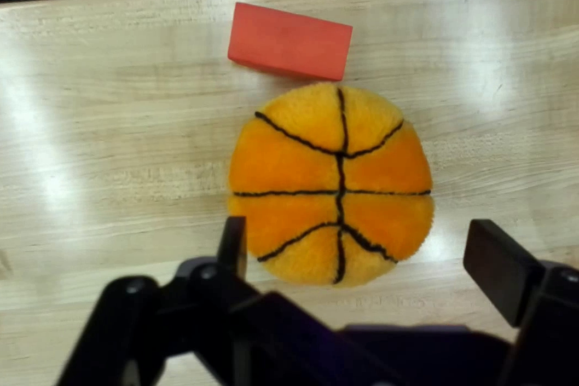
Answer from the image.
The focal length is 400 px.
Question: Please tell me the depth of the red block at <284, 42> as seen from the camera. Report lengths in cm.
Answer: 27 centimetres.

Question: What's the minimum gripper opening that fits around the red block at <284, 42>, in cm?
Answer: 4 centimetres.

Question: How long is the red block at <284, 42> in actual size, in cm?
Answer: 8 centimetres.

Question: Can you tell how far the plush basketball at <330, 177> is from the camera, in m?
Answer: 0.22 metres.

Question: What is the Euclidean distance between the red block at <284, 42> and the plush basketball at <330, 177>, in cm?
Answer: 11 centimetres.

